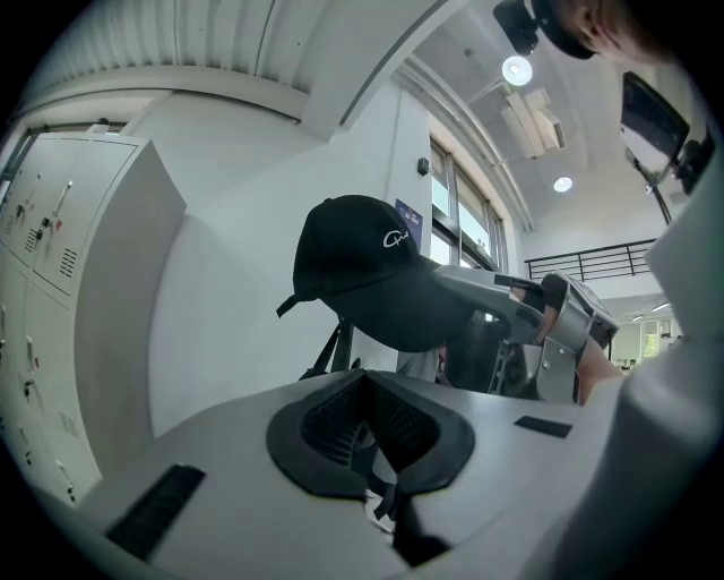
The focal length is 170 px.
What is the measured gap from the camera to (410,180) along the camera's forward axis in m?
1.333

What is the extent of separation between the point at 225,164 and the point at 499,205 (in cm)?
521.1

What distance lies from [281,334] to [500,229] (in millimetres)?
5385

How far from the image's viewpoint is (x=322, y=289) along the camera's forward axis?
19.5 centimetres

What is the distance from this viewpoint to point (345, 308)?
0.621ft

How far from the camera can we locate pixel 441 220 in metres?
1.939

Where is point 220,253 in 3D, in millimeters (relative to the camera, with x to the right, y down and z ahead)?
(-649, -157, 648)

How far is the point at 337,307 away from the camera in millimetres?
191

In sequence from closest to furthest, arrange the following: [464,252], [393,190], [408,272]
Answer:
[408,272]
[393,190]
[464,252]

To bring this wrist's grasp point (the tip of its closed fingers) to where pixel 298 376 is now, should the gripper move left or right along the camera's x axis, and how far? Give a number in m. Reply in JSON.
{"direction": "left", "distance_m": 0.323}

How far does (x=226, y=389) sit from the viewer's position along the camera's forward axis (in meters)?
0.595

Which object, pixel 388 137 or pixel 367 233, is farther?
pixel 388 137

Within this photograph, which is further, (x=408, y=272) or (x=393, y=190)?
(x=393, y=190)

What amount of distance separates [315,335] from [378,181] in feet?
3.765

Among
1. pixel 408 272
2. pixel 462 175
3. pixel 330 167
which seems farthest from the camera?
pixel 462 175

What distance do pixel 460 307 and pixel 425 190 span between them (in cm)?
166.2

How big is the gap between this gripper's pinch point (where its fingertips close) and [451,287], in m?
0.107

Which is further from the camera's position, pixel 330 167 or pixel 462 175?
pixel 462 175

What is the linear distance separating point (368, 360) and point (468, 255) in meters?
2.667

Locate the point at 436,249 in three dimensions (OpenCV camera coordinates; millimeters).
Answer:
(938, -473, 2032)

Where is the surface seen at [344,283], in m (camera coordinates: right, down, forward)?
(-0.019, -0.004, 0.190)

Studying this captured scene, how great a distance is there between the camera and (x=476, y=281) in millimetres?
140

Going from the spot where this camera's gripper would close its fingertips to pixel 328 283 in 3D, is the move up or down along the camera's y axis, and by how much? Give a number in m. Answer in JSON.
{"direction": "up", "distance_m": 0.057}

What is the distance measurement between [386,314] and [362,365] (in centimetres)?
22.4

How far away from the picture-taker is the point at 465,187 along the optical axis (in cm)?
291.3

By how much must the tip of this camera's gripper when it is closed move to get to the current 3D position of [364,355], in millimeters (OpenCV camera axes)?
(-1, 92, 242)

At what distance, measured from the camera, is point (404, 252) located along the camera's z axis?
0.634 ft
